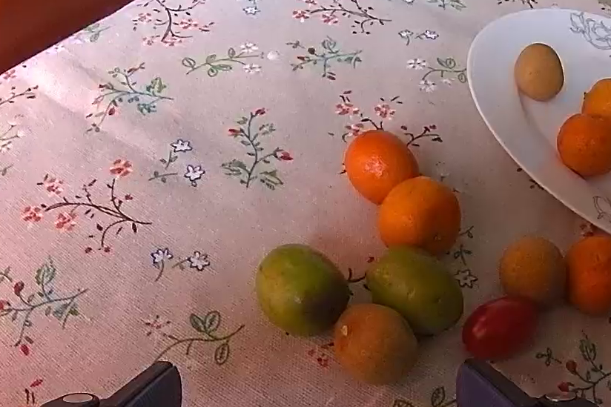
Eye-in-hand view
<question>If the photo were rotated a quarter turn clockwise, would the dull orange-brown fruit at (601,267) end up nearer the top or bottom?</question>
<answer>bottom</answer>
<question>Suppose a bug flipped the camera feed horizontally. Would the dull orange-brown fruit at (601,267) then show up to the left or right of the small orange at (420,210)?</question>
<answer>left</answer>
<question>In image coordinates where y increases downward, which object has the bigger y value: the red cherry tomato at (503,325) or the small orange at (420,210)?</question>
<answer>the red cherry tomato</answer>
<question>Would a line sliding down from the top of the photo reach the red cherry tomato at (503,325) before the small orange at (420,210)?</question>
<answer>no</answer>
